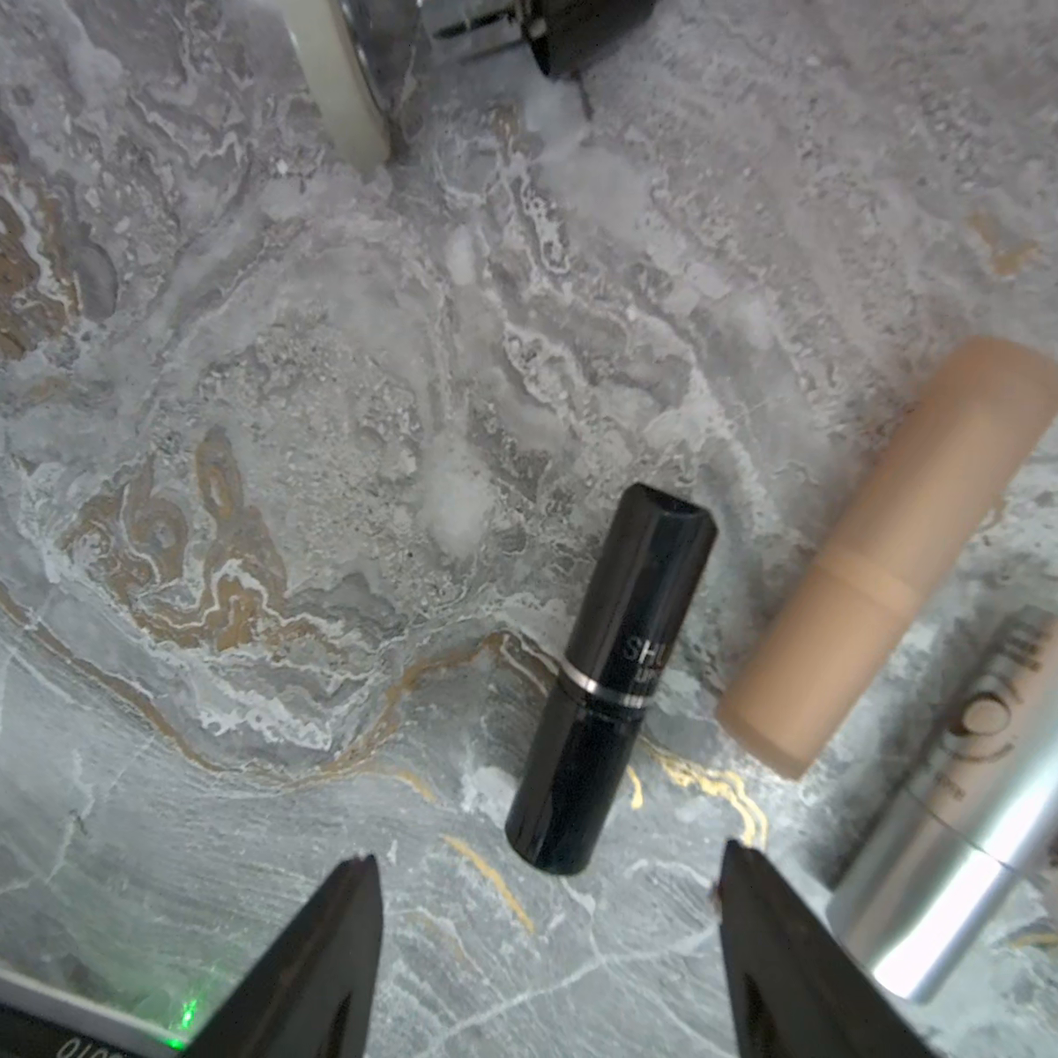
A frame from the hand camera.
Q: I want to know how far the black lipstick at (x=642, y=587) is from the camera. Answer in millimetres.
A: 111
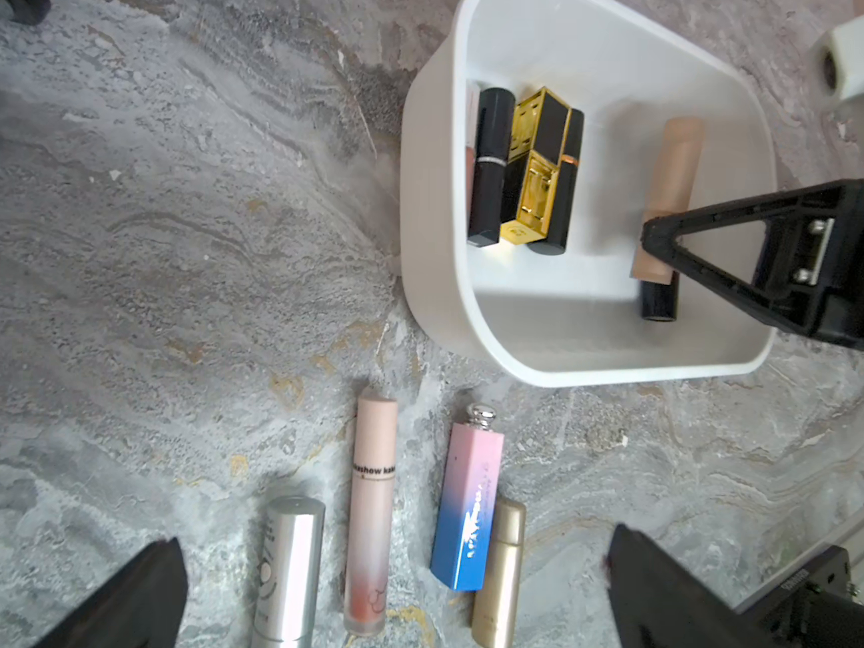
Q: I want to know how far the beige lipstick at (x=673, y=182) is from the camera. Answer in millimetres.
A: 252
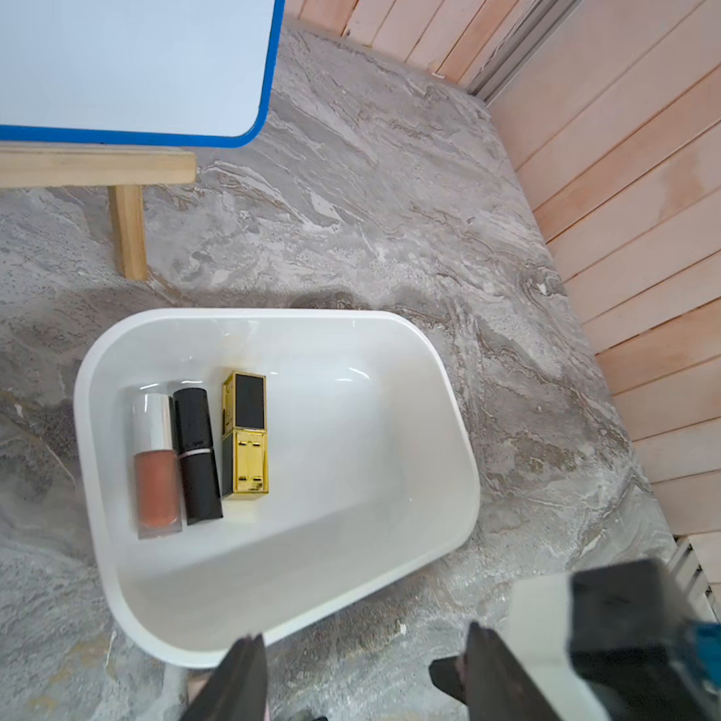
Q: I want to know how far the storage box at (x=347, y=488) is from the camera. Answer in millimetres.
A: 325
